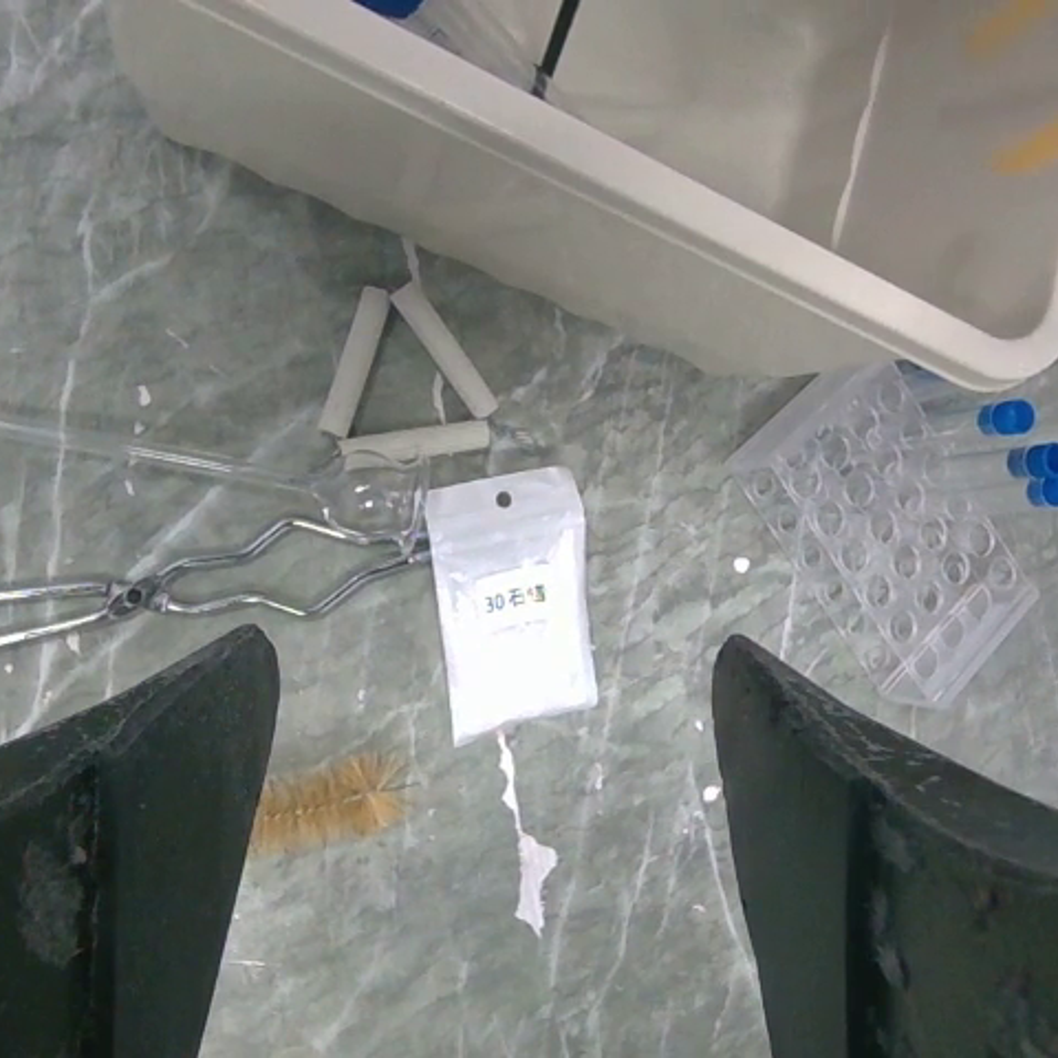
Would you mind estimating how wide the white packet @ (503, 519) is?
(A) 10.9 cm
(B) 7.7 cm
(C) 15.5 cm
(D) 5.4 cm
D
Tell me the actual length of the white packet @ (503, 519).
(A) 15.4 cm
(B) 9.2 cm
B
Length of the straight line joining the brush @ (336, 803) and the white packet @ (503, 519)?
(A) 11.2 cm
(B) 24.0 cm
A
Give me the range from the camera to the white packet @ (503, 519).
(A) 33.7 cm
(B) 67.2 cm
A
